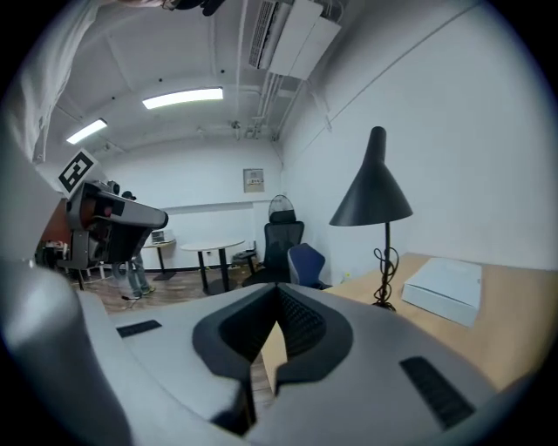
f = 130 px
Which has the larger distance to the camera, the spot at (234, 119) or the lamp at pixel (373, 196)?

The spot at (234, 119), it's more distant.

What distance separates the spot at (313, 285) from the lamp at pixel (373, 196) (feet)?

3.3ft

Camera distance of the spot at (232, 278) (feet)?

It's 7.0ft away.

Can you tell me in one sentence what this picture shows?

A wide-angle view past dark gripper jaws shows a white-walled room with a black lamp and a pale box on a wooden surface, with chairs and tables in the background.

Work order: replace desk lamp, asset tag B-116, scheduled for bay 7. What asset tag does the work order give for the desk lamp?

B-116

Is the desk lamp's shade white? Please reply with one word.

No

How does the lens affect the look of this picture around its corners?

Dark, rounded corners with wide-angle distortion

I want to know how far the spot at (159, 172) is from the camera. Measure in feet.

7.2ft or so.

